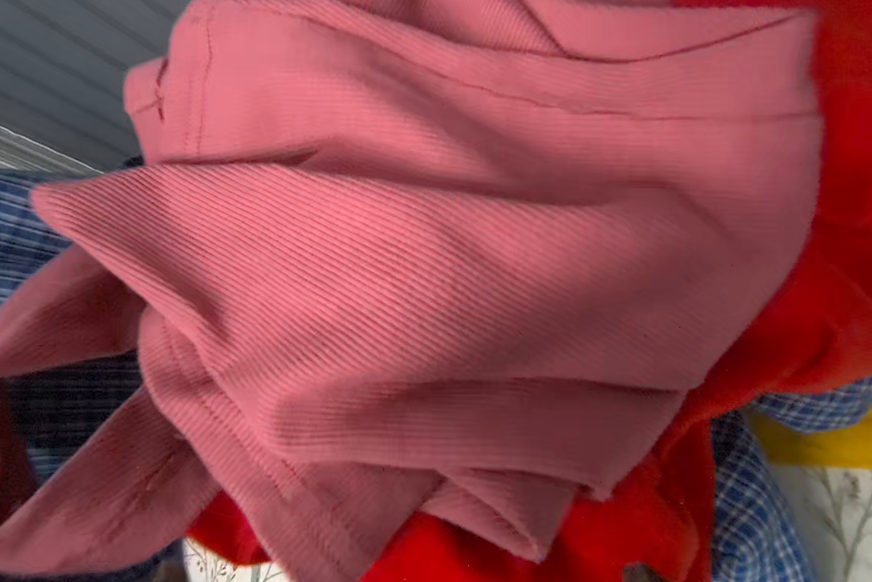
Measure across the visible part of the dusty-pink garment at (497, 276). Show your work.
Physical size ~ 17.8 cm
Edge pixels: (53, 226), (760, 307)
Apparent size = sqrt((760 - 53)**2 + (307 - 226)**2) = 712 px
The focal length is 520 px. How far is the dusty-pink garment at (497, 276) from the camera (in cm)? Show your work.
Depth = focal length * physical size / apparent size = 520 * 17.8 / 712 = 13.0 cm
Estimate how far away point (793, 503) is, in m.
0.19
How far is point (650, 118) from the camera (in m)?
0.14
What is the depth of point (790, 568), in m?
0.16
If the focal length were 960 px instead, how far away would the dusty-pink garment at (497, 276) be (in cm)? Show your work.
Depth = focal length * physical size / apparent size = 960 * 17.8 / 712 = 24.0 cm
